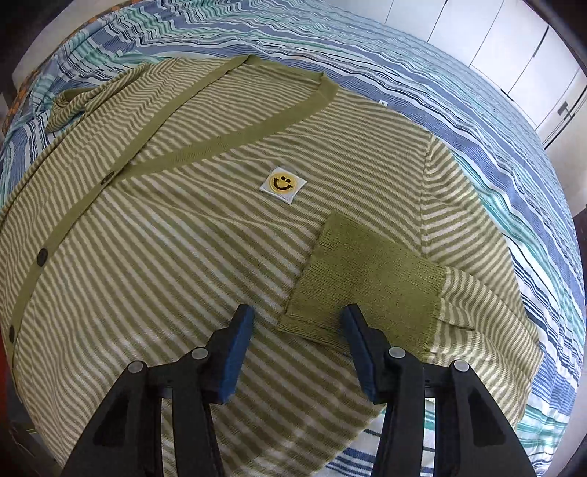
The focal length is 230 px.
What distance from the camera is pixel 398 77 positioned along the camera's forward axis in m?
0.231

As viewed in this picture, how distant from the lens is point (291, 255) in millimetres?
117

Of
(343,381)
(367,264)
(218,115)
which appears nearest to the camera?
(343,381)

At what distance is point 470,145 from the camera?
0.596ft

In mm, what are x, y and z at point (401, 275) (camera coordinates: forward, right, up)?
(120, 63, -13)

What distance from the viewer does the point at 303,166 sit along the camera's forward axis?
13.7 centimetres

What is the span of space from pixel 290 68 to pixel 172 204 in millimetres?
211

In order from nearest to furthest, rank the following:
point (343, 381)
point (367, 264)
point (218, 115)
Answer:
point (343, 381) → point (367, 264) → point (218, 115)

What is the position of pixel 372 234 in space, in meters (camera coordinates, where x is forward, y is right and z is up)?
(0.126, 0.046, 0.011)

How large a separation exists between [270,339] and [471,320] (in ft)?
0.427

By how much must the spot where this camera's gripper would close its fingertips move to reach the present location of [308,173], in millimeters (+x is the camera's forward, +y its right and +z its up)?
(6, 9, 86)

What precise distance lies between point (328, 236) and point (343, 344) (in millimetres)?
58

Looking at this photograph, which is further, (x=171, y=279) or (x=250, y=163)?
(x=250, y=163)

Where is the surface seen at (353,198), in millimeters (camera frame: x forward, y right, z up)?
(133, 37, 33)

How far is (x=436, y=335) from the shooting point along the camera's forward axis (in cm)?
10.8

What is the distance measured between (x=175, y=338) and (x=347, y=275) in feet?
0.318

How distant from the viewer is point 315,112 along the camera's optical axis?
0.526 feet

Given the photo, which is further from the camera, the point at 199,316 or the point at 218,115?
the point at 218,115

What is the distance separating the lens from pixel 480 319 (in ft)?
0.361

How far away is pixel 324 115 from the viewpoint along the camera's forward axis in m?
0.160

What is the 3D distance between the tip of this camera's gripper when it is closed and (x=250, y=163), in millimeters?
97

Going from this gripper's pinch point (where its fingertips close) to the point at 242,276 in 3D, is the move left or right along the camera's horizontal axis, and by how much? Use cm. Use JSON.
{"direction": "left", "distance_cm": 2.6}

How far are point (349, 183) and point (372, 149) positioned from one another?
0.042m

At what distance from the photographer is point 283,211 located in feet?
0.411

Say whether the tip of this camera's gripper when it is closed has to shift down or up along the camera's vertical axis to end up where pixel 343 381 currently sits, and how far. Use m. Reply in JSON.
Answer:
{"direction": "down", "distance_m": 0.028}

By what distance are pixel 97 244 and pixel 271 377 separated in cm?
13.4

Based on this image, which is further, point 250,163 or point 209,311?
point 250,163
